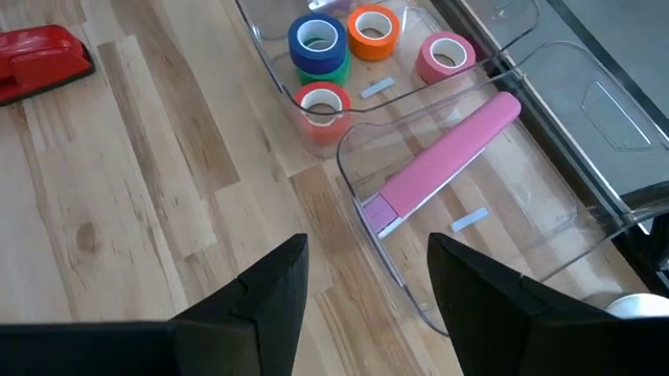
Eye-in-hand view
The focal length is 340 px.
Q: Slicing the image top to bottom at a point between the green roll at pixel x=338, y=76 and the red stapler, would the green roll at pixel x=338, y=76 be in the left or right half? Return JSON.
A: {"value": "right"}
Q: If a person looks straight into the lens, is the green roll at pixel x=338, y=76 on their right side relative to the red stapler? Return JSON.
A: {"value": "no"}
